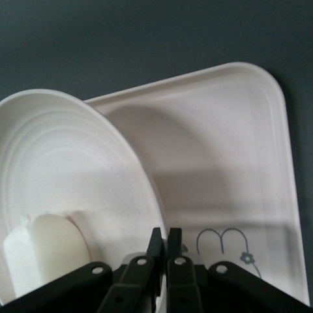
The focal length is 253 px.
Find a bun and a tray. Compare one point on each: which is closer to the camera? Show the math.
Bun: at (43, 250), depth ≈ 17.5 cm
Tray: at (229, 164), depth ≈ 19.6 cm
Comparison: 17.5 < 19.6
Closer: bun
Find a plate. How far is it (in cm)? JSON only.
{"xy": [53, 164], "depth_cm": 18.6}
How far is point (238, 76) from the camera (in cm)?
18.6
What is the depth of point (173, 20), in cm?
20.5
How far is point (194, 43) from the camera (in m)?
0.200
